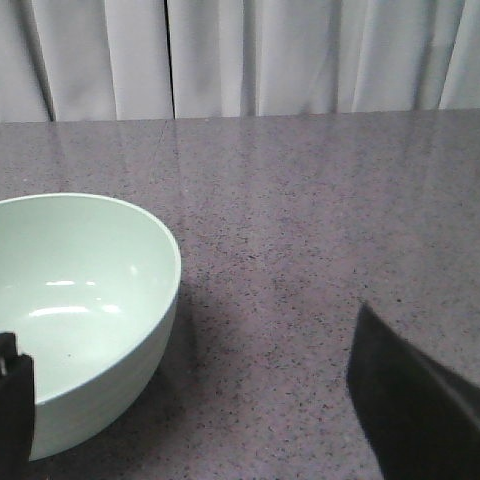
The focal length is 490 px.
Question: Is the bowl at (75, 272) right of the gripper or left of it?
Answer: Left

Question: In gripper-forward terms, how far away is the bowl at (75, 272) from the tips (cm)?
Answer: 25.6 centimetres

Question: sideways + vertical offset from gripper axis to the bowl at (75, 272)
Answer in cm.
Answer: 8.6 centimetres left, 9.9 centimetres down

